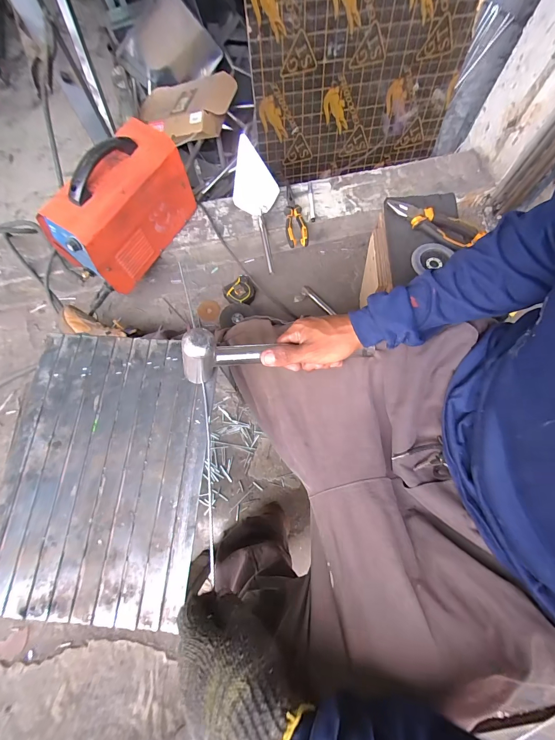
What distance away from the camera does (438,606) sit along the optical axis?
0.292m

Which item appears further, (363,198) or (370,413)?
(363,198)

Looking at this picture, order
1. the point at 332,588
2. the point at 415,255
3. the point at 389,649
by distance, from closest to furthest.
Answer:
the point at 389,649
the point at 332,588
the point at 415,255

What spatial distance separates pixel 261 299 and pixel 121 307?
407mm

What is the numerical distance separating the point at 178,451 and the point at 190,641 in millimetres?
193

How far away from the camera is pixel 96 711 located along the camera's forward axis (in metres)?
0.635

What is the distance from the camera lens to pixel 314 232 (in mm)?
894

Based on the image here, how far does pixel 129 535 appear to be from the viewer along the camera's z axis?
37.4 centimetres

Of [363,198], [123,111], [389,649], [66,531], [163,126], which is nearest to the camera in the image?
[389,649]

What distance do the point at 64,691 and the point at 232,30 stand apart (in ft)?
6.654

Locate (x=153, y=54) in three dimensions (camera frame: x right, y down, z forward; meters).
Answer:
(-0.458, -1.166, 1.145)

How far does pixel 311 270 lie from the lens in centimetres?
93.2

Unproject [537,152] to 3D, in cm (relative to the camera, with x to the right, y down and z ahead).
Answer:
(65.7, -54.9, 78.2)

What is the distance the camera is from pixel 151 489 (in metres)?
0.388

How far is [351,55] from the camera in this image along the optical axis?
73.6 cm

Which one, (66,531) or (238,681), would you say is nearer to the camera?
(238,681)

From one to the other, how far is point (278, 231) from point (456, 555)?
32.18 inches

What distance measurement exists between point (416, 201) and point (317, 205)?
338 millimetres

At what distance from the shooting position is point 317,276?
926 millimetres

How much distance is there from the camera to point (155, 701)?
64.5cm

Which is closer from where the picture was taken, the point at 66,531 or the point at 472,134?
the point at 66,531

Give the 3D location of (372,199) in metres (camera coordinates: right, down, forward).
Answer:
(0.270, -0.482, 0.876)

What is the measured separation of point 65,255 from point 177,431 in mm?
624
